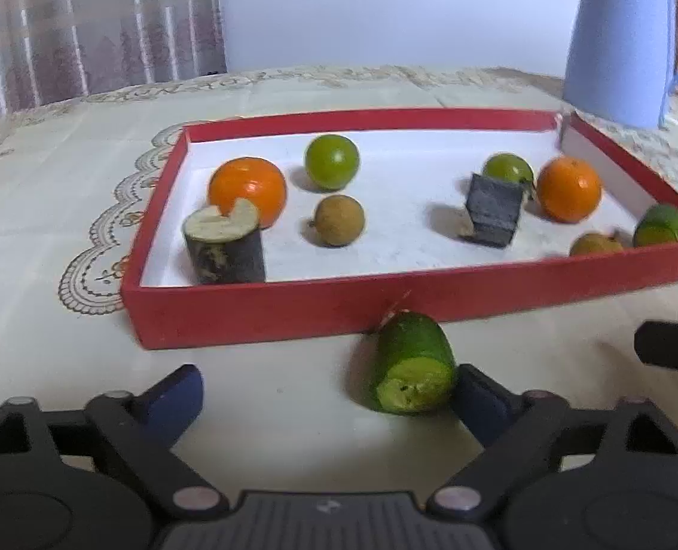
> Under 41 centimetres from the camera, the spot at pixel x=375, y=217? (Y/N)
Y
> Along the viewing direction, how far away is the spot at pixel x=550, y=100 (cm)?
49.0 centimetres
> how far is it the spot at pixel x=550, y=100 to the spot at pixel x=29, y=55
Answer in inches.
37.4 inches
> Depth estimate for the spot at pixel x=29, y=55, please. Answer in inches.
26.3 inches
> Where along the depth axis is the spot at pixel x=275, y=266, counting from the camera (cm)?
21.4 centimetres
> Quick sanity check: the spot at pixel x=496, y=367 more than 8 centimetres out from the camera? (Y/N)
Y
